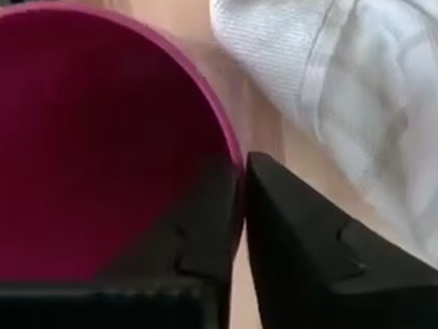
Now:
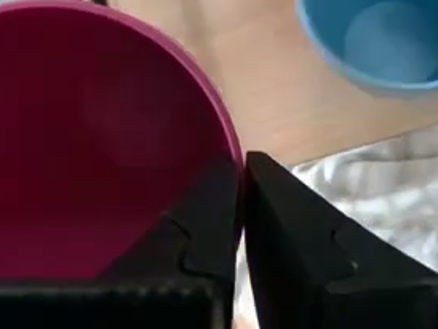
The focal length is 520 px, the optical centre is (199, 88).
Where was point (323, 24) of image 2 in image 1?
out of view
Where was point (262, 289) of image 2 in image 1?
on the gripper
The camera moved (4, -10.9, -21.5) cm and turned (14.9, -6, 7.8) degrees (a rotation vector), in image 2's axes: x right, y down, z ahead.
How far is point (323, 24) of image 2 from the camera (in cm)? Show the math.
Match in image 1: out of view, so can't triangulate
Depth by eye: about 23.1 cm
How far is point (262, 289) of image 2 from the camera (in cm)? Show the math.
Match in image 1: it moves with the camera, so can't triangulate
Depth by eye: about 8.5 cm
